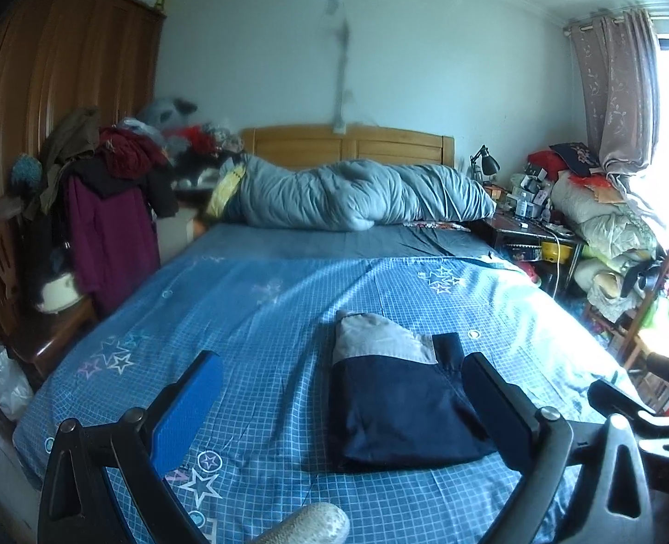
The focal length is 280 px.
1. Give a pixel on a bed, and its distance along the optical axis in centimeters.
x=272, y=298, 77 centimeters
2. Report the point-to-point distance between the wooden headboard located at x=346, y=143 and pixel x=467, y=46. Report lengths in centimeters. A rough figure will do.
The distance of the wooden headboard located at x=346, y=143 from pixel x=467, y=46 is about 123 centimeters.
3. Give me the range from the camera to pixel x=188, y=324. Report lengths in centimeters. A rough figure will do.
Looking through the camera, pixel x=188, y=324 is about 63 centimeters away.
